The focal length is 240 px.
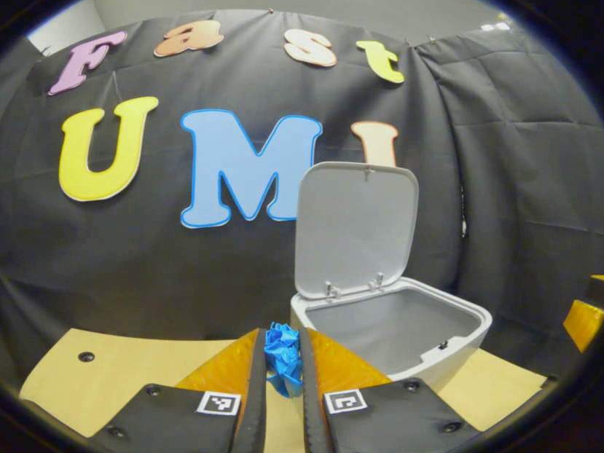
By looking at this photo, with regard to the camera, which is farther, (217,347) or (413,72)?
(413,72)

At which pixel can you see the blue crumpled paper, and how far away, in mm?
(283,357), 107 mm

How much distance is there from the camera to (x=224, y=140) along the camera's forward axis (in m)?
0.533

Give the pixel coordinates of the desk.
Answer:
[119,377]

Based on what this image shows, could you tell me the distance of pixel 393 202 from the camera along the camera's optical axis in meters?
0.347

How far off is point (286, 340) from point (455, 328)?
25.6 cm

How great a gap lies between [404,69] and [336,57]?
0.358 metres

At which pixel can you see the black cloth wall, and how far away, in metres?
(142,265), 0.489 metres

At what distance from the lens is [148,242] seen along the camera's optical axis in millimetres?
492

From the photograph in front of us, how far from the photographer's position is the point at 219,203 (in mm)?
545

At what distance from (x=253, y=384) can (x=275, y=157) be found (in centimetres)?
58.2

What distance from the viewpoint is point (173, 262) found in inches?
20.36

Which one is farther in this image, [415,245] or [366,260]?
[415,245]

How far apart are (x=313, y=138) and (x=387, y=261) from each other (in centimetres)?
43.8

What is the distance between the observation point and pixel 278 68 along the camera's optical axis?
0.560 meters

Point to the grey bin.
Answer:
[396, 333]

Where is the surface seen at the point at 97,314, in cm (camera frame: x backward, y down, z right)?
(-44.2, 30.3, -59.4)

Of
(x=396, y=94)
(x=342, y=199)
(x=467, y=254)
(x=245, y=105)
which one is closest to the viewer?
(x=342, y=199)

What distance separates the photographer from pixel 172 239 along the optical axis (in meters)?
0.513

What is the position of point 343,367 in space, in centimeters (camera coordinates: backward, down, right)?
(-8.7, 7.2, 2.1)

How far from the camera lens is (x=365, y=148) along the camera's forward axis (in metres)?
0.680
